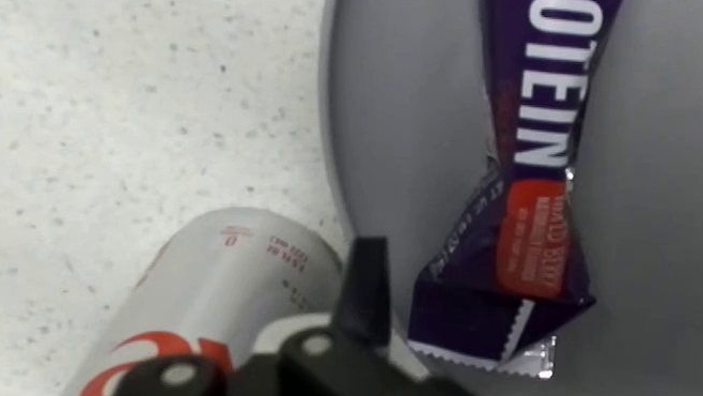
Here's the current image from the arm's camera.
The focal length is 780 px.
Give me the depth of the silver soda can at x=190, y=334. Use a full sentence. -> The silver soda can at x=190, y=334 lies at roughly 18.1 centimetres from the camera.
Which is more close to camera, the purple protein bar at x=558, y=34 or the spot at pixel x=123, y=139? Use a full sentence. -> Looking at the purple protein bar at x=558, y=34 and the spot at pixel x=123, y=139, the camera sits closer to the purple protein bar at x=558, y=34.
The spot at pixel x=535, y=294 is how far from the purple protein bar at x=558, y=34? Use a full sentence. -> A string stretched from the purple protein bar at x=558, y=34 to the spot at pixel x=535, y=294 would measure 6.7 centimetres.
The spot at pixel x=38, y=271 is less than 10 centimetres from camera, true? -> Nope.
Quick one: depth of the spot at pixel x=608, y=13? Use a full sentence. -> From the viewpoint of this photo, the spot at pixel x=608, y=13 is 16.7 centimetres away.
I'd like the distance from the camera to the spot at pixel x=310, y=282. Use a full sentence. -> Judging by eye, the spot at pixel x=310, y=282 is 21.8 centimetres from the camera.
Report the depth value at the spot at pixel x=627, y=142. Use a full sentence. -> The spot at pixel x=627, y=142 sits 20.4 centimetres from the camera.
